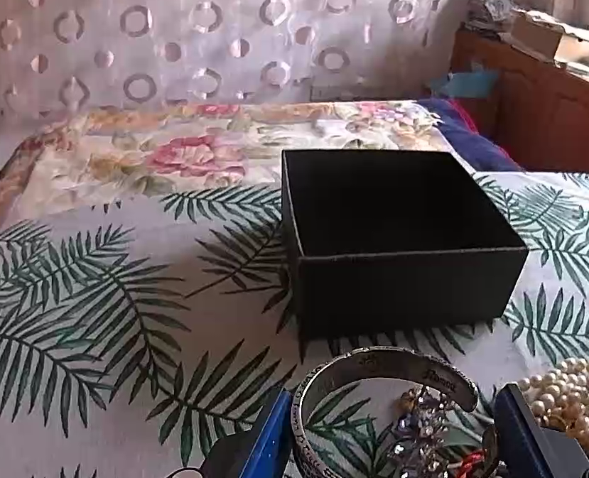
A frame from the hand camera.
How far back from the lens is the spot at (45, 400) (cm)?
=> 20.0cm
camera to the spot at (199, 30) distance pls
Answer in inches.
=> 72.0in
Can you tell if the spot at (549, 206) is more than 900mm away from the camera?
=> No
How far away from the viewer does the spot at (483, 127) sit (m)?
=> 1.814m
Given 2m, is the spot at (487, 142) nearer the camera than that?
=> Yes
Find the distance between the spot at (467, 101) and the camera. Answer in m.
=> 1.758m
